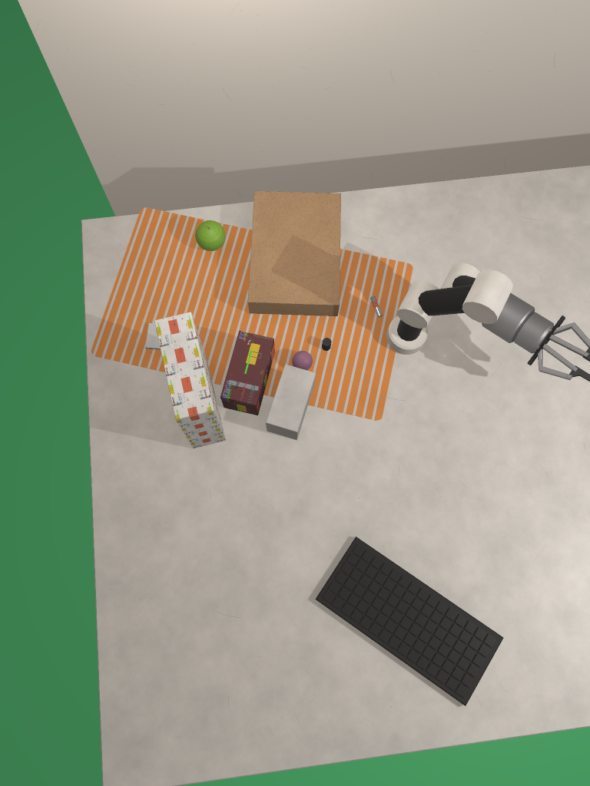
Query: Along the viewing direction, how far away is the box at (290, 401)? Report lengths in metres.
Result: 1.23 m
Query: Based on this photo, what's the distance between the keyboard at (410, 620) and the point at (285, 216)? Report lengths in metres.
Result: 0.80 m
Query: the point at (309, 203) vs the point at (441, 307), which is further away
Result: the point at (309, 203)
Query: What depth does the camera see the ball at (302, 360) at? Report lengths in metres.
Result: 1.28 m
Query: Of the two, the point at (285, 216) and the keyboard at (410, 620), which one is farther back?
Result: the point at (285, 216)
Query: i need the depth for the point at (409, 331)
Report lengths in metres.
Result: 1.25 m
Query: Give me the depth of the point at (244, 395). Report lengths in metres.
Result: 1.22 m
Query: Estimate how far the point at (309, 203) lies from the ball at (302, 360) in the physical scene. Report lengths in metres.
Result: 0.33 m
